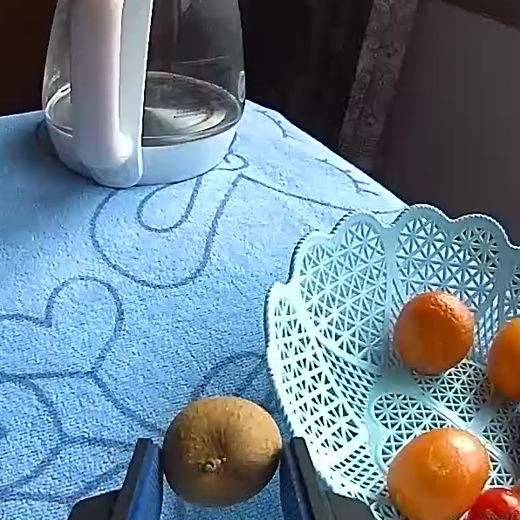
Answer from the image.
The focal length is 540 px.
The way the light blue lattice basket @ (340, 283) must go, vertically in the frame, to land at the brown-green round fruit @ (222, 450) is down.
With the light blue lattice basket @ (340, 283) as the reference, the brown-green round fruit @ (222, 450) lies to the left in the picture.
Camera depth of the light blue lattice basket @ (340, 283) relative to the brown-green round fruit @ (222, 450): farther.
